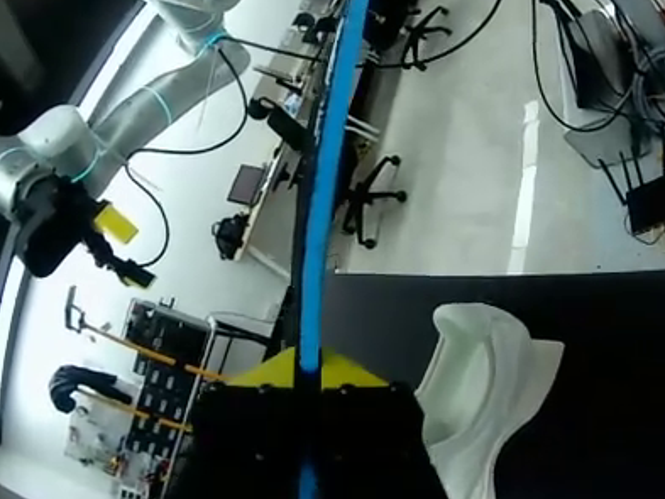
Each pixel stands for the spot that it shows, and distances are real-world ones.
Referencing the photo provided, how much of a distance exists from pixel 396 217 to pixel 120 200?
93.49 inches

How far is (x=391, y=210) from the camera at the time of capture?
2315mm

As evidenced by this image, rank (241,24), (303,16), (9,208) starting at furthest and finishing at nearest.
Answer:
(241,24) > (303,16) > (9,208)

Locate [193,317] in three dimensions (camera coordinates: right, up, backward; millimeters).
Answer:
(-1166, -591, -2837)

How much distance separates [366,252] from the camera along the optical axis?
2.446 meters

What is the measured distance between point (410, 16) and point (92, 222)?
3390 millimetres

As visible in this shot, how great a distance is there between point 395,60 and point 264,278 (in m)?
2.478

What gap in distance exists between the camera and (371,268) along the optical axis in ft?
7.544

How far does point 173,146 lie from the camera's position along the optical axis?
2.955 m

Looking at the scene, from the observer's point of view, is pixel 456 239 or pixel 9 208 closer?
pixel 9 208

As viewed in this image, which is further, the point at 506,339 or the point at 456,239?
the point at 456,239

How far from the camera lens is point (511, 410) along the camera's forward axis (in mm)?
243

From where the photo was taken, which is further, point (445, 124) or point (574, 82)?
point (445, 124)

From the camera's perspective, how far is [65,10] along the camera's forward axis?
2.175 metres

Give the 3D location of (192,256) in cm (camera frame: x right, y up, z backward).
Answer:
(-124.3, -7.2, -300.5)

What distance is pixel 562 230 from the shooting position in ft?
3.485

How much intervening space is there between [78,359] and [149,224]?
4.889 ft

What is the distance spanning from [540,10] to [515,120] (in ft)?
2.469

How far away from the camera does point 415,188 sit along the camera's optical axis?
2132 millimetres

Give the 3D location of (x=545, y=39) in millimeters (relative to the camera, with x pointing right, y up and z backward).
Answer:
(1109, 1018, -1330)

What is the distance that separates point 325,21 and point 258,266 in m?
2.185

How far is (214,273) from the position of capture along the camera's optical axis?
3.077 m

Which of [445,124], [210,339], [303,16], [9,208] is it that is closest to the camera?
[9,208]
